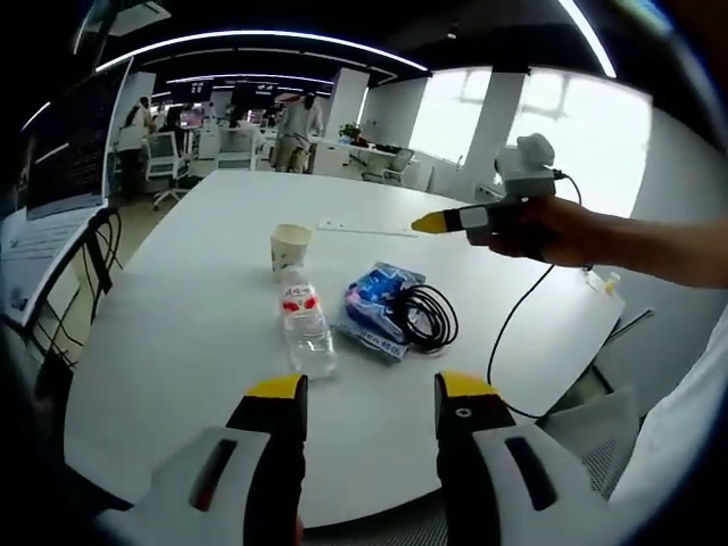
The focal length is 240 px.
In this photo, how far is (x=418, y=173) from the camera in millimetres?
3532

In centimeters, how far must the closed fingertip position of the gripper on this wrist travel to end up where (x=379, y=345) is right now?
18.3

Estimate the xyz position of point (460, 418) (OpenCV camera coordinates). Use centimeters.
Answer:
(2.9, 4.8, 6.3)

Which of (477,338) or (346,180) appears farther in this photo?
(346,180)

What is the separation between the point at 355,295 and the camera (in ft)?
1.150

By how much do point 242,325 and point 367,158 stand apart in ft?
12.256

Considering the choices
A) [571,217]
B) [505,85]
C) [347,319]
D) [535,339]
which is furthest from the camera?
[505,85]

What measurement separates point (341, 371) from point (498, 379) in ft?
0.801

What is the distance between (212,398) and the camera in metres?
0.193

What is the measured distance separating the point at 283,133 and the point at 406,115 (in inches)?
125.39

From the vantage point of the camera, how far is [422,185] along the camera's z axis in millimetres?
3597

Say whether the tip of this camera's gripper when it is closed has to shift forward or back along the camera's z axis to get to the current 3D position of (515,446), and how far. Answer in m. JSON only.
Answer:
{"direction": "back", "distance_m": 0.082}

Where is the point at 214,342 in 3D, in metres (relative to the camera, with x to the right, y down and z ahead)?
(-0.203, 0.093, 0.252)

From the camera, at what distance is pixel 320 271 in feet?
1.449

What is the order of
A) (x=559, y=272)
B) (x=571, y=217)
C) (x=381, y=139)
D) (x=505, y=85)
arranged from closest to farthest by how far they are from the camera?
1. (x=571, y=217)
2. (x=559, y=272)
3. (x=505, y=85)
4. (x=381, y=139)

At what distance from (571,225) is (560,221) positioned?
0.014 metres

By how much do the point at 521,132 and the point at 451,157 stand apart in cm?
138.2

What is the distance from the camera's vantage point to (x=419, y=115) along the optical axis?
4.009 m

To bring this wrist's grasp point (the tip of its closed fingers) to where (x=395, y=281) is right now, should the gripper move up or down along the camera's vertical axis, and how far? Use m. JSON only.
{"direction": "up", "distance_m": 0.032}

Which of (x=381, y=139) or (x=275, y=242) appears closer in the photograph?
(x=275, y=242)

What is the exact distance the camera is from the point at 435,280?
517 millimetres

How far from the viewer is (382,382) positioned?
0.277m

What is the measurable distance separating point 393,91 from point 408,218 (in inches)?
229.27

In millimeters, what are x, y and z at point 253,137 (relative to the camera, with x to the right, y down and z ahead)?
(-1262, -1427, 2051)

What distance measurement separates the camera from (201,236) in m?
0.436

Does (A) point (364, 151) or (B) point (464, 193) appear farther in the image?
(A) point (364, 151)

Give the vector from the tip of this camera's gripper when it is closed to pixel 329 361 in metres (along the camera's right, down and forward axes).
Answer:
(-0.045, 0.051, 0.130)
